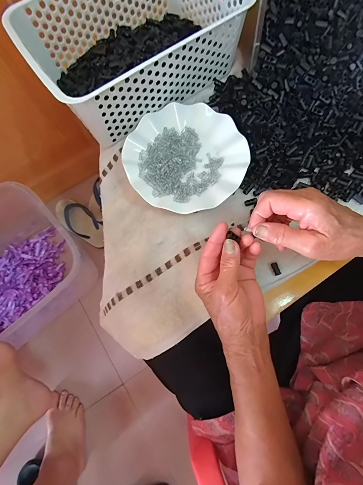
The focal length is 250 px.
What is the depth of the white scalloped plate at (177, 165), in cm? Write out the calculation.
Endpoints: (121, 158), (250, 158)
Physical size ≈ 20.3 cm
Size in the image = 250 − 121 = 129 px
Depth = focal length × physical size / size in the image = 250 × 20.3 / 129 = 39.3 cm
